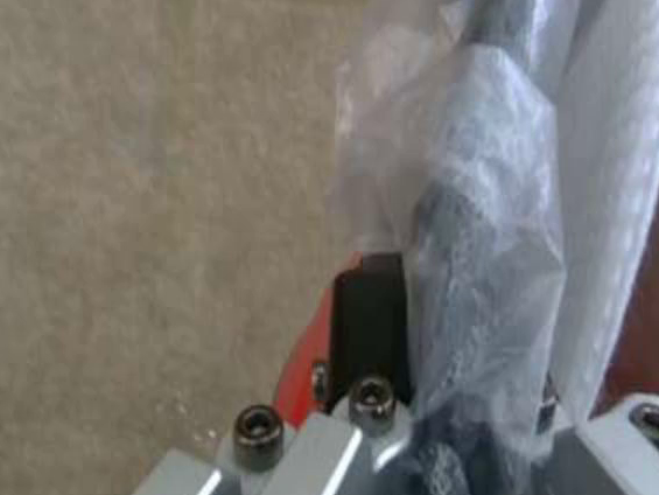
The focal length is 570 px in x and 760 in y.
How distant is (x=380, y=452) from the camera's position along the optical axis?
96mm

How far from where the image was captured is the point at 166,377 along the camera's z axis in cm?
45.9

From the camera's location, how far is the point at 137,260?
500mm

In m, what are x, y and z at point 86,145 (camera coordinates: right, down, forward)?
(-0.224, -0.071, 0.542)

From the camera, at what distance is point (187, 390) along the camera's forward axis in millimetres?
457

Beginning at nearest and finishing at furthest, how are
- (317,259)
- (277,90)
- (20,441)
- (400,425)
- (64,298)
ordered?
(400,425), (20,441), (64,298), (317,259), (277,90)

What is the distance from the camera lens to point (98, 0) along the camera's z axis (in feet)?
2.060

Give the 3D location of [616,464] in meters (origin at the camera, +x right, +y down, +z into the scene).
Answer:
(0.042, 0.024, 0.080)

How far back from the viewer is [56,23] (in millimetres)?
601

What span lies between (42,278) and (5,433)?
99mm

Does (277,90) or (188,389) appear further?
(277,90)

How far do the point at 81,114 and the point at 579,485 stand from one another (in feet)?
1.829

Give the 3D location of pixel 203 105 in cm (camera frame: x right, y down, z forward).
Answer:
(-12.7, -10.8, 59.1)

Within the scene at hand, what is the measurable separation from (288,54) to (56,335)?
334 mm

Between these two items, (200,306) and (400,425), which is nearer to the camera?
(400,425)

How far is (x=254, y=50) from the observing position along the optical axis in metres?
0.643

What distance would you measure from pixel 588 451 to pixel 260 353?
1.355 feet

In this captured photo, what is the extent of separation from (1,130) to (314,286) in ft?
0.989

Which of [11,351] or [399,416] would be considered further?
[11,351]

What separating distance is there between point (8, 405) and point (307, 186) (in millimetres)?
289

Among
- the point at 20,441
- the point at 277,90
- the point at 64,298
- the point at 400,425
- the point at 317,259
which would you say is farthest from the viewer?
the point at 277,90

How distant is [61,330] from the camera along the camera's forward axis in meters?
0.459

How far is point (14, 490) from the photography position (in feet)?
1.328
